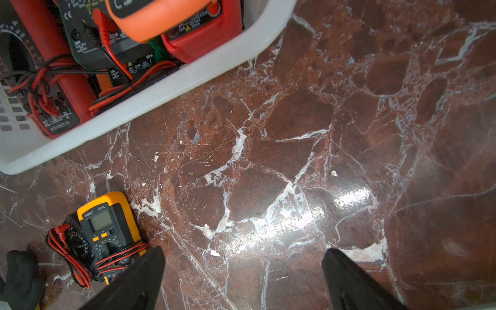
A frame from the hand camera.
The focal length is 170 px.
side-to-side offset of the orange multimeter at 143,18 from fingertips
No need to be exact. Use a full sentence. Relative to the jaws, the side-to-side position of the orange multimeter at 143,18 is 6 cm left.
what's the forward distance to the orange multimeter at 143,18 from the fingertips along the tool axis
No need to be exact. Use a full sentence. The remaining forward travel before the fingers are even with the orange multimeter at 143,18 is 7 cm.
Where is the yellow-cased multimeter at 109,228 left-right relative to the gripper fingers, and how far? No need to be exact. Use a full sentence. The arm's lateral step to align the jaws with the yellow-cased multimeter at 109,228 is 21 cm left.
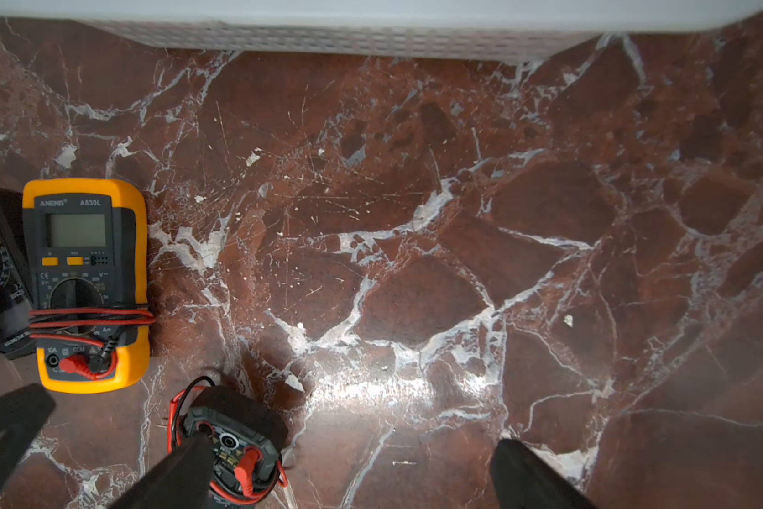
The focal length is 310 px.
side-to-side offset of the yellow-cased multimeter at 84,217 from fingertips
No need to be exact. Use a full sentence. Relative to the jaws, the side-to-side position of the yellow-cased multimeter is 19 cm left.
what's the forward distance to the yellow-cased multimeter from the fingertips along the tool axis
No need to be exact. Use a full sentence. The remaining forward travel before the fingers are even with the yellow-cased multimeter is 14 cm.
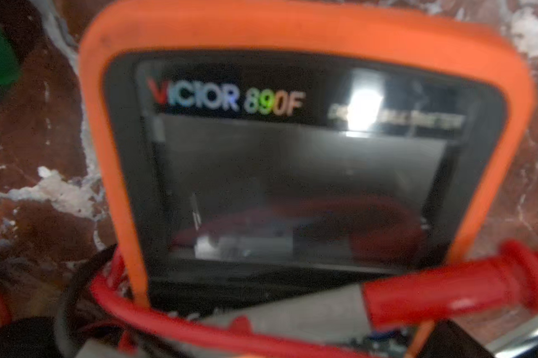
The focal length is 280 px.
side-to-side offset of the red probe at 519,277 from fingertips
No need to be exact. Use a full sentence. Relative to the jaws, the side-to-side position of the red probe at 519,277 is 4 cm right.
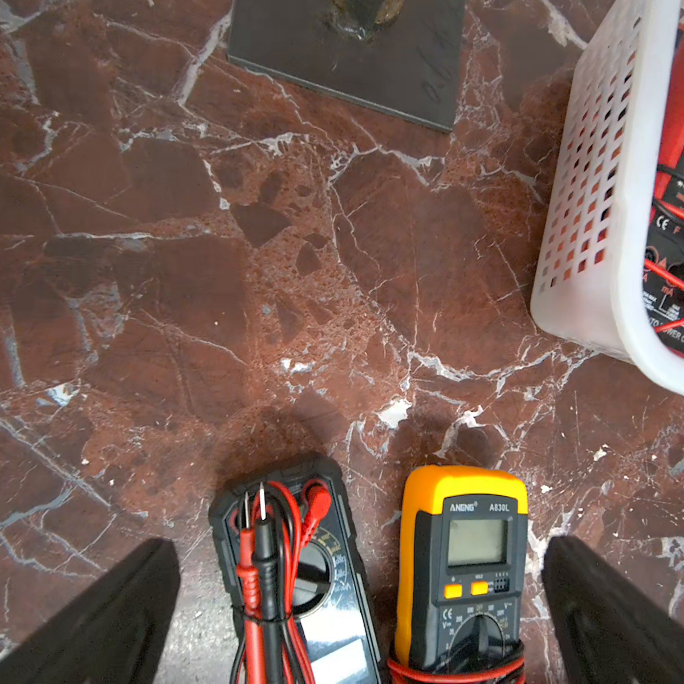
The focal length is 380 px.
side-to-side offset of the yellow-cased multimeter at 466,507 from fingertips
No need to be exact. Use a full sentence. Relative to the jaws, the side-to-side position of the yellow-cased multimeter is 6 cm right.
